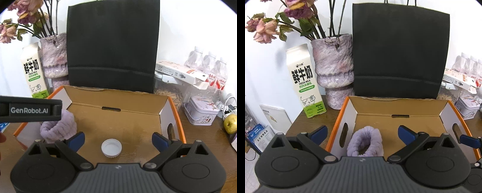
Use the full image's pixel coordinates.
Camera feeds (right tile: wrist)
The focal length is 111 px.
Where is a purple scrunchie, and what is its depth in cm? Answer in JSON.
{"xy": [365, 143], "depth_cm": 23.5}
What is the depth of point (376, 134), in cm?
22.6
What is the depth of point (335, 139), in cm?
20.9
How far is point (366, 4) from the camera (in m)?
0.193
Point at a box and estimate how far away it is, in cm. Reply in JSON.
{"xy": [408, 104], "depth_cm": 31.0}
